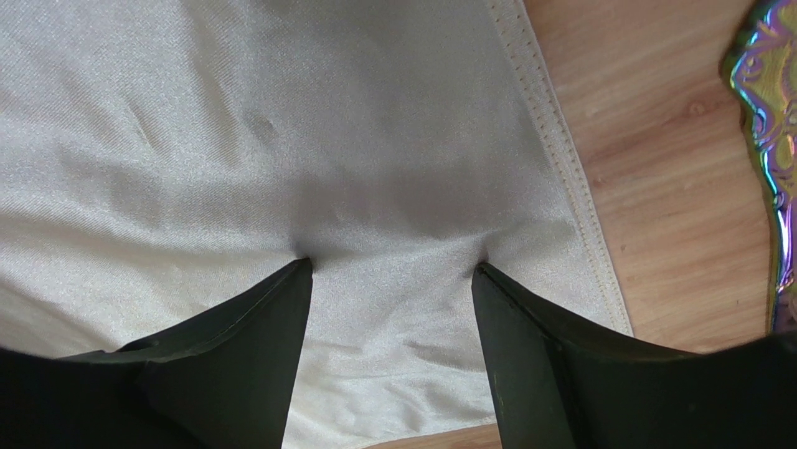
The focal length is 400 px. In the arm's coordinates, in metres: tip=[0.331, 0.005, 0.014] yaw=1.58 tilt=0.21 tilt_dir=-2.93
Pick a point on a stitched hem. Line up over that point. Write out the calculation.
Stitched hem: at (561, 159)
Spot straight below the gripper: (392, 266)
Gap right in the image ≈ 0.050 m
Gap up in the image ≈ 0.048 m
Image right, in the arm's axes = (cos(yaw), sin(yaw)) = (cos(1.58), sin(1.58)) = (-0.009, 1.000)
Image up, in the arm's axes = (-sin(yaw), cos(yaw)) = (-1.000, -0.009)
Move = gap right · image right + gap up · image up = 0.050 · (-0.009, 1.000) + 0.048 · (-1.000, -0.009) = (-0.048, 0.050) m
New position = tip + move = (0.331, 0.005) + (-0.048, 0.050) = (0.283, 0.055) m
Distance to move = √((-0.048)² + 0.050²) = 0.069 m
Lined up before moving (within 0.02 m)? 0.069 ≥ 0.02, so no
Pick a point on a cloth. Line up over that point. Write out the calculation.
Cloth: at (393, 266)
Spot straight below the gripper: (392, 266)
Gap right in the image ≈ 0.001 m
Gap up in the image ≈ 0.000 m
Image right, in the arm's axes = (cos(yaw), sin(yaw)) = (cos(1.58), sin(1.58)) = (-0.009, 1.000)
Image up, in the arm's axes = (-sin(yaw), cos(yaw)) = (-1.000, -0.009)
Move = gap right · image right + gap up · image up = 0.001 · (-0.009, 1.000) + 0.000 · (-1.000, -0.009) = (0.000, 0.001) m
New position = tip + move = (0.331, 0.005) + (0.000, 0.001) = (0.331, 0.006) m
Distance to move = √(0.000² + 0.001²) = 0.001 m
Lined up before moving (within 0.02 m)? 0.001 < 0.02, so yes
